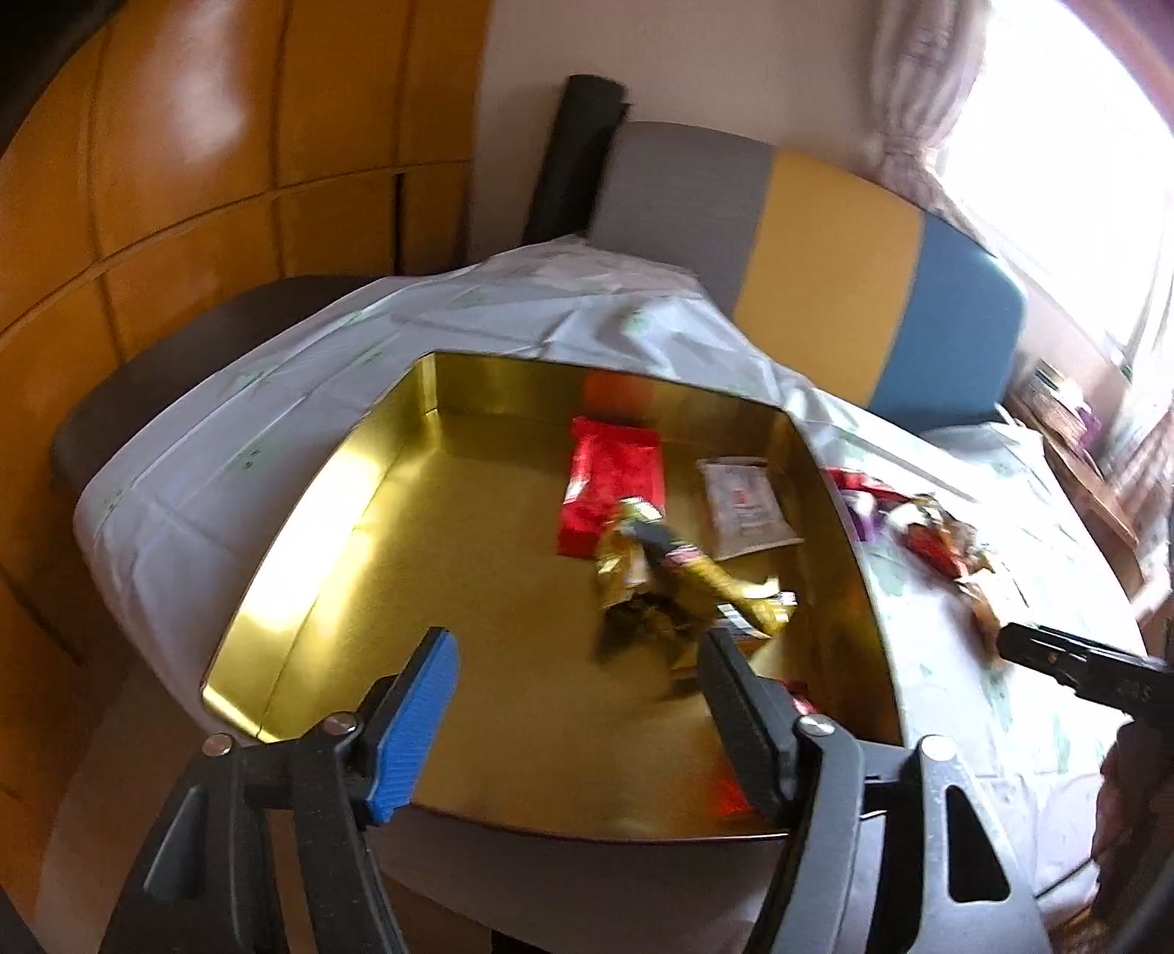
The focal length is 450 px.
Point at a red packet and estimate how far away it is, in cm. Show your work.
Position in the image: (617, 461)
Opposite edges: (568, 485), (664, 497)
Size in the image = sqrt((664 - 568)^2 + (497 - 485)^2) = 97 px
Actual size ≈ 5.7 cm
Depth = focal length * actual size / size in the image = 450 * 5.7 / 97 = 26.4 cm
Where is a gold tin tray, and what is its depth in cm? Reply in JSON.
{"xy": [430, 518], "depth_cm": 25.1}
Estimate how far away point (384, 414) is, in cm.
25.5
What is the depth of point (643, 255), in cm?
88.8
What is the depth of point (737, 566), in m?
0.247
